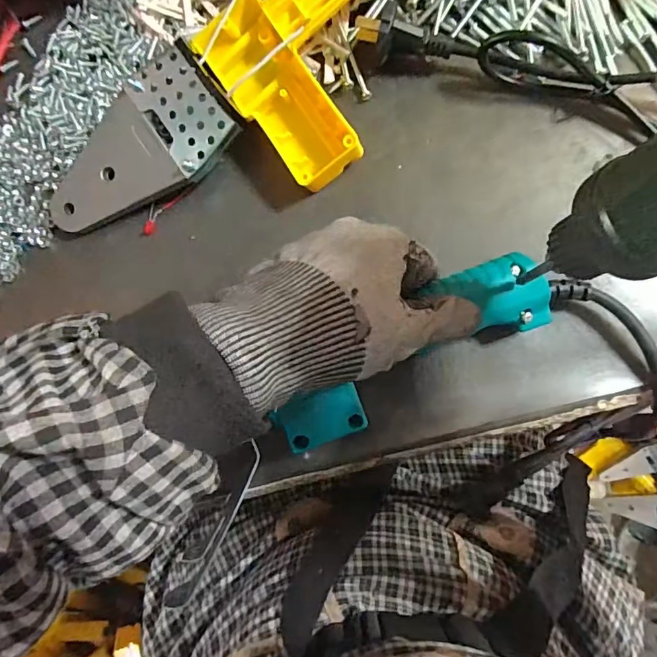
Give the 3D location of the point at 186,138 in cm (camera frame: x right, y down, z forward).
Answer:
(-8.7, -11.6, 28.1)

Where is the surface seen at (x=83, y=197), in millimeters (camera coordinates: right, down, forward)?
(-161, -86, 303)

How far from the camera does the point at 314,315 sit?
17.6cm

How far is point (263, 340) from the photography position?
16.7 cm

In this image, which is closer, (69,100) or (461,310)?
(461,310)

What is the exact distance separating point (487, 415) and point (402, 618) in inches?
5.68

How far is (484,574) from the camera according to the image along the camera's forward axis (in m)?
0.340

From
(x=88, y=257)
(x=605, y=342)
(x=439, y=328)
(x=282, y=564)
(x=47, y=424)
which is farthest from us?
(x=282, y=564)

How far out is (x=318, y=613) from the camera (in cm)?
29.9

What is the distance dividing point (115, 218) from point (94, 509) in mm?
209

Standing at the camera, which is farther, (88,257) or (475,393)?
(88,257)

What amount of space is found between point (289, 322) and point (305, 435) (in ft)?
0.260

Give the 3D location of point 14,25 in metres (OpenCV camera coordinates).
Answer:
(-0.227, -0.219, 0.334)

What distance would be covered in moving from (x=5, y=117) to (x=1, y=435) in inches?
11.75

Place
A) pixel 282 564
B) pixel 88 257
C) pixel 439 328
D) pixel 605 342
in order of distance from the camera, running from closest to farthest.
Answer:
pixel 439 328 → pixel 605 342 → pixel 88 257 → pixel 282 564

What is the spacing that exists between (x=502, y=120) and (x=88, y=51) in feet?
0.933

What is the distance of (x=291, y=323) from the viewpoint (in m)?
0.173

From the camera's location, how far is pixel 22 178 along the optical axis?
32.0 centimetres

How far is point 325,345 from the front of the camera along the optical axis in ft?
0.581

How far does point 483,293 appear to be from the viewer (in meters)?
0.239

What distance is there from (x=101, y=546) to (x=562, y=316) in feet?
0.832

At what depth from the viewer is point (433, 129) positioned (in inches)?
11.46

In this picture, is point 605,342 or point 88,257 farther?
point 88,257
